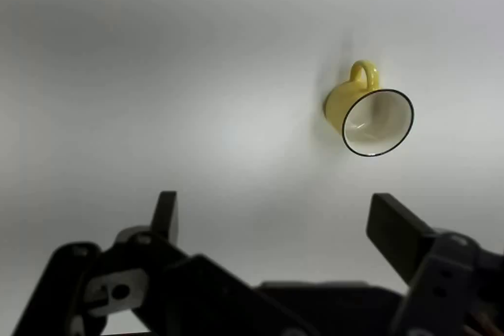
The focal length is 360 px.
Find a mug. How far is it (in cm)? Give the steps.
Pixel: (369, 111)
Edges: (338, 85), (400, 143)
Apparent span = √((400 - 338)² + (143 - 85)²) = 85 px
Physical span ≈ 11.9 cm
Depth = focal length × physical span / apparent span = 360 × 11.9 / 85 = 50.4 cm
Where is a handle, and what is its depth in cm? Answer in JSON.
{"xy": [363, 65], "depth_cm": 47.6}
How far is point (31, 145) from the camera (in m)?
0.555
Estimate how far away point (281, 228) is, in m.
0.659
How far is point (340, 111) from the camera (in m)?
0.494
